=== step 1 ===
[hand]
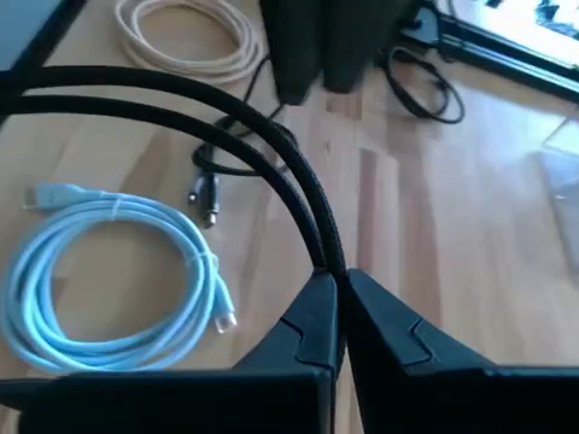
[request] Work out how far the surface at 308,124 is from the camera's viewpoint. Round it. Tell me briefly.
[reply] Looks like 17 inches.
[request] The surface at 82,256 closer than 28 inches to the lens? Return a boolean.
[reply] True
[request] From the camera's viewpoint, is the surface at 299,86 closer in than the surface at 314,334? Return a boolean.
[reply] False
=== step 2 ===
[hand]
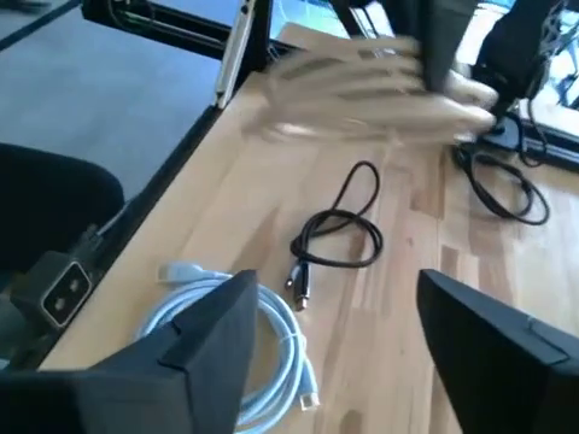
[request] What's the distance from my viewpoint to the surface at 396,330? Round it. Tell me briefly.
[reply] 15 inches or so.
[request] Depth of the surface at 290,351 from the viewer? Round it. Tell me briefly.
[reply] 13 inches or so.
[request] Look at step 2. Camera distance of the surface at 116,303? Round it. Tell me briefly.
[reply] Depth: 14 inches.
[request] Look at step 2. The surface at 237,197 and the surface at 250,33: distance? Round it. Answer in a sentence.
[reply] It's about 10 inches.
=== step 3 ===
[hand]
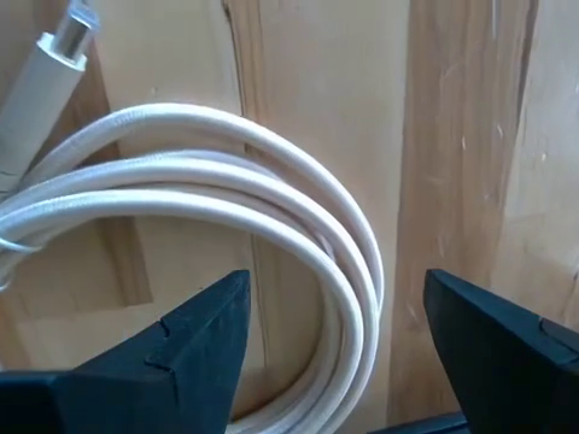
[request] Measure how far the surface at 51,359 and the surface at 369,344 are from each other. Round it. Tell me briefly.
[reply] Just about 4 inches.
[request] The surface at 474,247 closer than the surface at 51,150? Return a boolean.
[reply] False
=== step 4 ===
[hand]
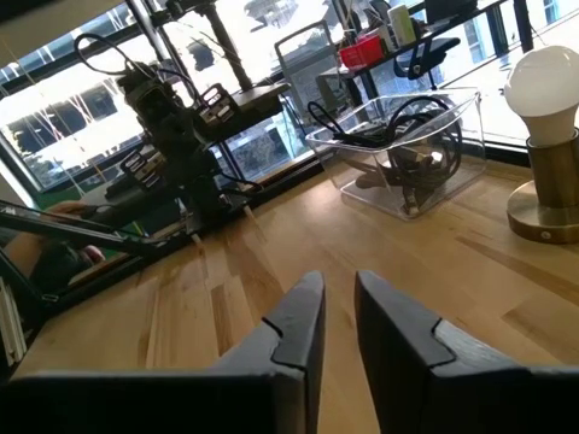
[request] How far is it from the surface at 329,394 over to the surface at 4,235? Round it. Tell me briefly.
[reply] ~27 inches
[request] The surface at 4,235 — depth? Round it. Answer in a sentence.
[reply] The depth is 28 inches.
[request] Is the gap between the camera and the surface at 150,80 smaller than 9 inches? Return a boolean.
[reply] False
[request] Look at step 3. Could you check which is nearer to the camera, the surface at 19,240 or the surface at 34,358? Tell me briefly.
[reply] Closer: the surface at 19,240
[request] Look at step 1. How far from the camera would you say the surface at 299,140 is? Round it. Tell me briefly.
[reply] Maybe 16 inches.
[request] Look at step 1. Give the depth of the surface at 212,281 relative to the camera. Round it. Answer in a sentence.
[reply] The surface at 212,281 sits about 11 inches away.
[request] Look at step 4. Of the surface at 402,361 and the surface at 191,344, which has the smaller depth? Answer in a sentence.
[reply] The surface at 402,361 is the nearer one.
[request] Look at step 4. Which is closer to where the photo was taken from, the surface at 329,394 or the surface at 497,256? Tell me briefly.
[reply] The surface at 329,394, by the look of it.
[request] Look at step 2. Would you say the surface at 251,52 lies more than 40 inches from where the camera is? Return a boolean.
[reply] False
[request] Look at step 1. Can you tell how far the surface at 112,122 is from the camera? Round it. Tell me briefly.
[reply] 14 inches from the camera.
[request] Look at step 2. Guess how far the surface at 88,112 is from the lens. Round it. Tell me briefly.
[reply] Estimated at 67 inches.
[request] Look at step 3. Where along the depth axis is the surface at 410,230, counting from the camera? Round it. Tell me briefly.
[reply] Close to 6 inches.
